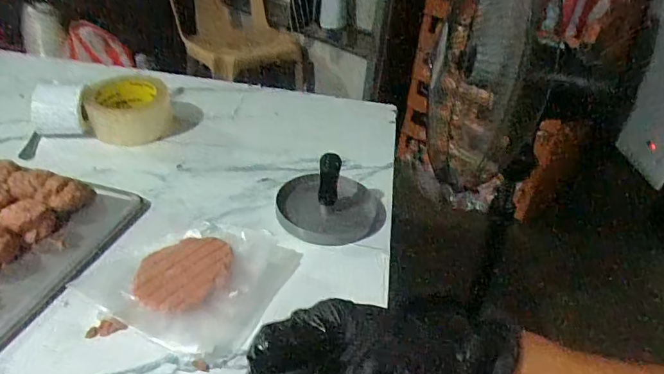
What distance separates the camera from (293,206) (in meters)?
0.51

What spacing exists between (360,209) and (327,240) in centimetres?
6.5

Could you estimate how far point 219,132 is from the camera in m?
0.62

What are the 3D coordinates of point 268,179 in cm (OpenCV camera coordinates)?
(-7.6, -0.9, 56.9)

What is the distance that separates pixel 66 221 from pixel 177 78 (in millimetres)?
373

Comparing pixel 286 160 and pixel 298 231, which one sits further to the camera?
pixel 286 160

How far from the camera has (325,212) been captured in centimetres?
51.8

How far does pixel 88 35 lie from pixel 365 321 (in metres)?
1.62

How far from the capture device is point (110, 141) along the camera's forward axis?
1.977 feet

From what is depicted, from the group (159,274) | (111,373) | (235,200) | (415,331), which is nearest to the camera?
(415,331)

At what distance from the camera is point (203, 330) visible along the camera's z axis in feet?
1.21

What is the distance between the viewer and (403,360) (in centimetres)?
24.9

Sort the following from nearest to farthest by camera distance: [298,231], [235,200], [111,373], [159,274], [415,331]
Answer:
[415,331] → [111,373] → [159,274] → [298,231] → [235,200]

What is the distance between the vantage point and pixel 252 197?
540 mm

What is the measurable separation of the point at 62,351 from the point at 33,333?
3.0cm

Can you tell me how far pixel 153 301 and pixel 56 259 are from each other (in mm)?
120

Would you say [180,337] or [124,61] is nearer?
[180,337]

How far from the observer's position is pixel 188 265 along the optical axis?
16.38 inches

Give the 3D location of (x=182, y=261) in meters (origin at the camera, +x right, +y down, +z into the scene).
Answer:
(-0.133, 0.066, 0.421)

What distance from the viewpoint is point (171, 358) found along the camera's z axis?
36.1cm

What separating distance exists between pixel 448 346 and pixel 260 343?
10.3 centimetres

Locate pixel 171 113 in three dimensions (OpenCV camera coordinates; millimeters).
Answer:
(-217, -99, 643)

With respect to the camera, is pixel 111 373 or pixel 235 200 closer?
pixel 111 373
